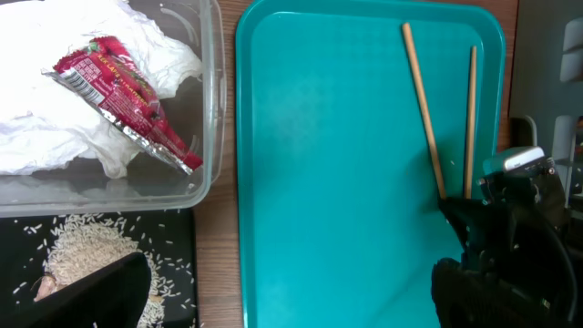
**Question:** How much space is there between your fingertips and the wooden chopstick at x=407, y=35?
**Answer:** 31.4 centimetres

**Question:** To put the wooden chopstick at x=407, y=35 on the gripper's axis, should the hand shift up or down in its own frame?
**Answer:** up

